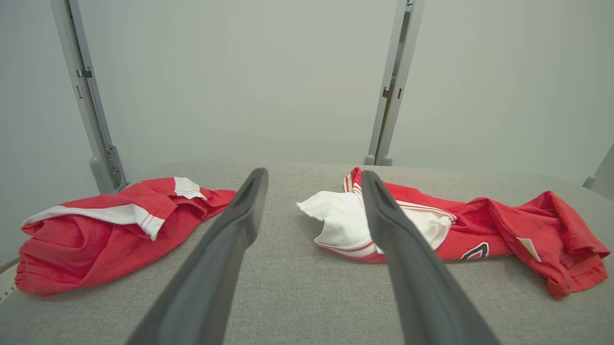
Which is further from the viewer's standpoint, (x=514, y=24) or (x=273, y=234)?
(x=514, y=24)

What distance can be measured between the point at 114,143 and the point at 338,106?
33.13 inches

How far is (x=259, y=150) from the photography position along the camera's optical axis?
89.6 cm

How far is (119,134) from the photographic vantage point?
83.3cm

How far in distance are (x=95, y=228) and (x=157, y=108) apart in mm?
694

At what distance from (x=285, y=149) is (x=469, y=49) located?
2.387 ft

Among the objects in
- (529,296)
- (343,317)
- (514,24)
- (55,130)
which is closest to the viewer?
(343,317)

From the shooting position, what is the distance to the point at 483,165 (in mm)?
977

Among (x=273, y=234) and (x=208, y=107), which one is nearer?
(x=273, y=234)

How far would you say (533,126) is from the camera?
0.907 meters

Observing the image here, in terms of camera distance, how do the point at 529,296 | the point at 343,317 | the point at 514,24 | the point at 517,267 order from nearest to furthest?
the point at 343,317 < the point at 529,296 < the point at 517,267 < the point at 514,24

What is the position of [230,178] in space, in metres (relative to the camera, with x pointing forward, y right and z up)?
(0.440, -0.144, -0.025)

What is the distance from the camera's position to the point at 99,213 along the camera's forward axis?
0.810 ft

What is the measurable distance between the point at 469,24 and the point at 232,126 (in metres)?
0.874

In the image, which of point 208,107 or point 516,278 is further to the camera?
point 208,107

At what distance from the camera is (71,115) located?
2.067ft

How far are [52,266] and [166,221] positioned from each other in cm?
11.2

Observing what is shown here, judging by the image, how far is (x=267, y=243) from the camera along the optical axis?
29.9 centimetres

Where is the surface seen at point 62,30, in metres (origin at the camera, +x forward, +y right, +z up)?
(0.593, -0.672, 0.371)

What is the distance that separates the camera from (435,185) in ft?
1.544

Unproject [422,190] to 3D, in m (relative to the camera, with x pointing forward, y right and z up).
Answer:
(0.443, 0.219, -0.048)

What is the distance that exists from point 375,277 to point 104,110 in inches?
39.41

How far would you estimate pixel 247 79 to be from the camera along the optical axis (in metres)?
0.783
